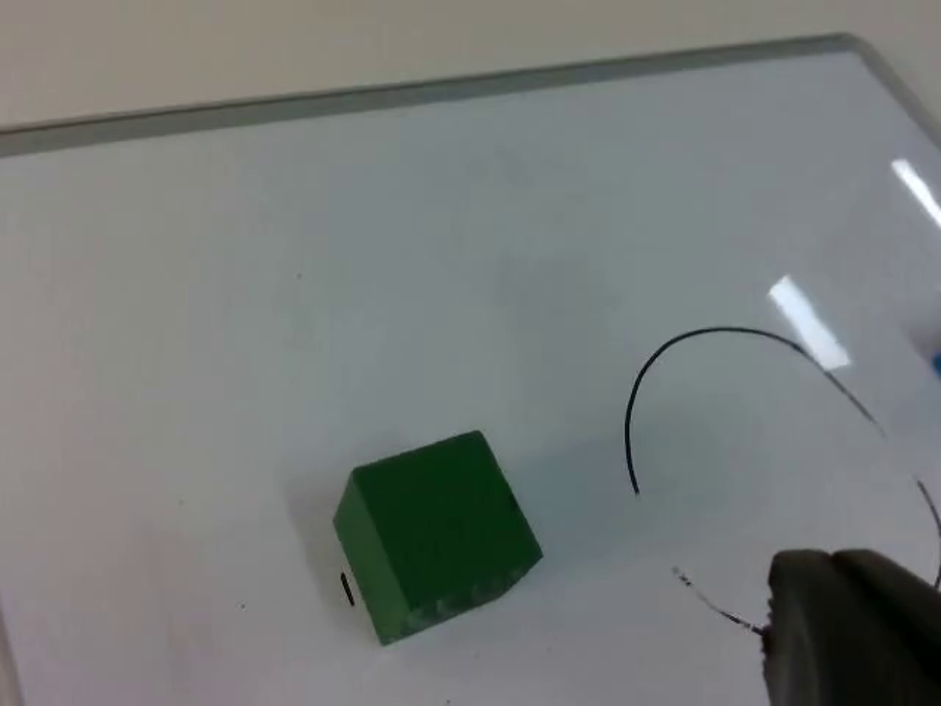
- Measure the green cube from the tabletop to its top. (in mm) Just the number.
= 55
